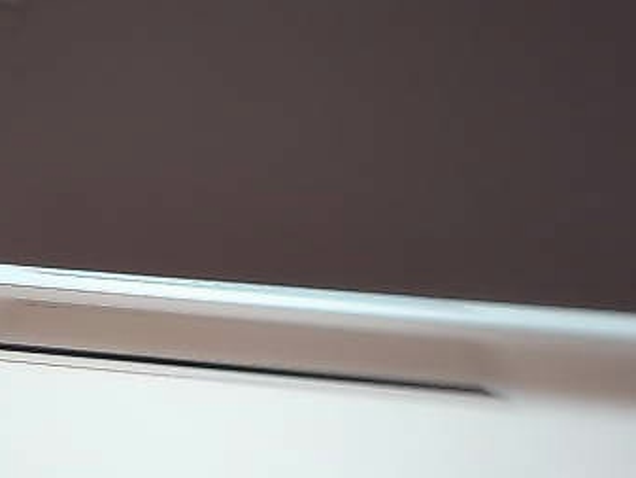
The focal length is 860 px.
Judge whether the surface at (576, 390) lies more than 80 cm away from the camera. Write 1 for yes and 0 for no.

0

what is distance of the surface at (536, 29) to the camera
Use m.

0.655 m

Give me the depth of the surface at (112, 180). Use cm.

69.1 cm

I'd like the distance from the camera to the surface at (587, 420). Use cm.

58.2 cm

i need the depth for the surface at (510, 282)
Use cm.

71.3 cm

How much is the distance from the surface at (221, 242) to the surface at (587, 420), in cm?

30.8 cm

